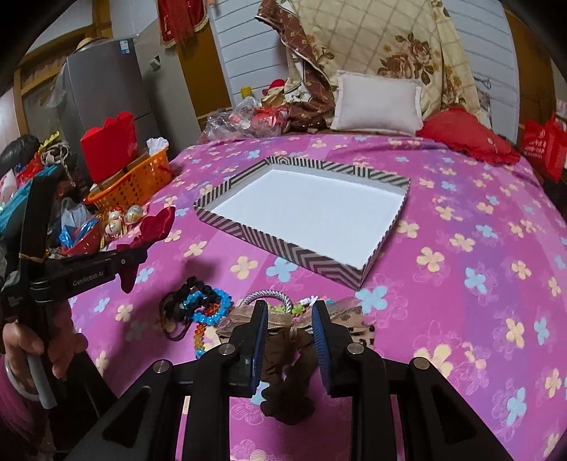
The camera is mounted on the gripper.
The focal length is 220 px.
Taking depth into account, the bed located at (461, 248) and the box located at (276, 245) are 0.257 m apart.
The leopard bow located at (284, 369) appears at a camera distance of 0.159 m.
The z-distance from the camera to the box located at (276, 245) is 0.267 m.
Of the bed located at (461, 248) and point (200, 203), the one nearer the lens is the bed located at (461, 248).
The depth of point (289, 226) exceeds that of point (404, 329) by 0.148 m.
